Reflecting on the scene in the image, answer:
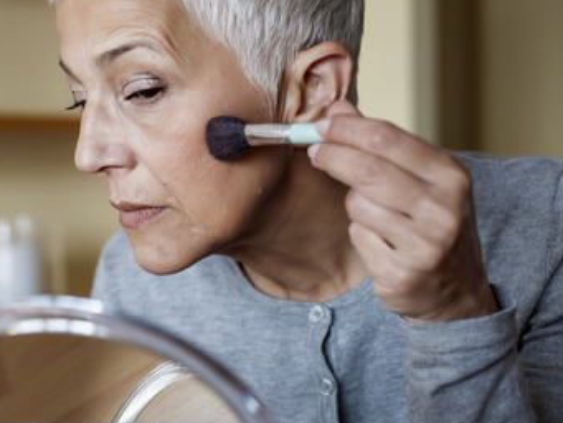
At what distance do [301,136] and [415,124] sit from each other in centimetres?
211

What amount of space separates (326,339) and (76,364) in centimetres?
47

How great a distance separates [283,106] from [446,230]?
334 mm

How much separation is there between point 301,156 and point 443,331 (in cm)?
35

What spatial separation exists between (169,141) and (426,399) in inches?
11.6

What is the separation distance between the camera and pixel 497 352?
0.66 metres

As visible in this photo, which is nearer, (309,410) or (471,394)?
(471,394)

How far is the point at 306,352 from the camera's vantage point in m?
1.00

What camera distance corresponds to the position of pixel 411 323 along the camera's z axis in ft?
2.19

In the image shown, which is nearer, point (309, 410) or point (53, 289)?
point (309, 410)

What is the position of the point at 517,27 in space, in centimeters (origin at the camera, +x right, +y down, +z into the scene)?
(82, -64, 374)

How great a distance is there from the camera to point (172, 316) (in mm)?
1105

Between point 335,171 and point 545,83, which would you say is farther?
point 545,83

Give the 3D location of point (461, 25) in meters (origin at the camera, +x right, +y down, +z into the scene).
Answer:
(0.64, -0.66, 3.82)

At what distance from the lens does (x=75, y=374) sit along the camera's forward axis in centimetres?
56

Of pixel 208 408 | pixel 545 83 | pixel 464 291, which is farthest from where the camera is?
pixel 545 83

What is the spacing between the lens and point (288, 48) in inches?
35.6

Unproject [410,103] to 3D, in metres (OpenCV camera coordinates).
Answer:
(0.33, -0.28, 2.73)

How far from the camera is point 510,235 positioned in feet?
3.25

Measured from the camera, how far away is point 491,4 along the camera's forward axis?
379cm

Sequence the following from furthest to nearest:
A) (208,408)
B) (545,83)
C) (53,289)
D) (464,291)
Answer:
1. (545,83)
2. (53,289)
3. (464,291)
4. (208,408)

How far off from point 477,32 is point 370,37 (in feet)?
3.72

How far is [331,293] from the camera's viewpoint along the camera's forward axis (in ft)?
3.40
